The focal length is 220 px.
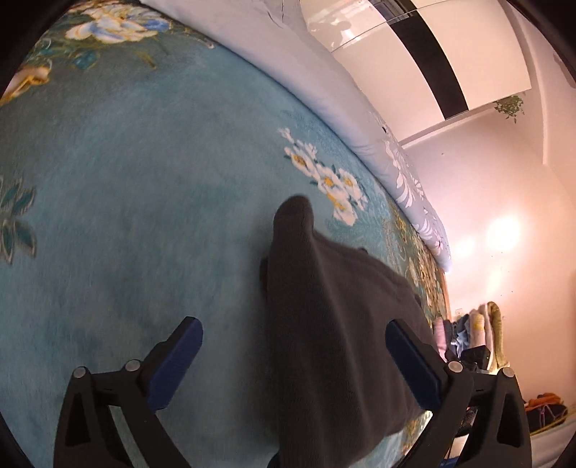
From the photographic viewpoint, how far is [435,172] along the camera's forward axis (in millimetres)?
2500

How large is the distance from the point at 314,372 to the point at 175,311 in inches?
3.79

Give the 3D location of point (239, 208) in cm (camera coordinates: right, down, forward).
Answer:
(-4.6, -4.0, 19.2)

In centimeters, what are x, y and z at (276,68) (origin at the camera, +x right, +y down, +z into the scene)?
(-2.9, -34.7, 30.7)

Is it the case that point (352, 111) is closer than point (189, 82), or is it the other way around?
point (189, 82)

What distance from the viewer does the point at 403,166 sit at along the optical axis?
78.3cm

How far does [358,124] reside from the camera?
441 mm

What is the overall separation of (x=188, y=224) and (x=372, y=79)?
183.2cm

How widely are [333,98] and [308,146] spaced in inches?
6.94

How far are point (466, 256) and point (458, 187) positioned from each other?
95.8 centimetres

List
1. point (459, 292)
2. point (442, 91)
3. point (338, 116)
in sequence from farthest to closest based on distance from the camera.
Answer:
1. point (459, 292)
2. point (442, 91)
3. point (338, 116)

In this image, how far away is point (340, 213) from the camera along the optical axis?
337mm

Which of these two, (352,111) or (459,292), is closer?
(352,111)

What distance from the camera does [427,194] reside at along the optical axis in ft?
8.218

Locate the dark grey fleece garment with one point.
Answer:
[335, 324]

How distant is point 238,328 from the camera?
15.3cm

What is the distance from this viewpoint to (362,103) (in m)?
0.659

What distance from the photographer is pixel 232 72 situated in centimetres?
24.8

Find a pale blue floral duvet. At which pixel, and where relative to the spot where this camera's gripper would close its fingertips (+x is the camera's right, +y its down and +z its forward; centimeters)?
(324, 86), offset (7.0, -39.1, 24.0)
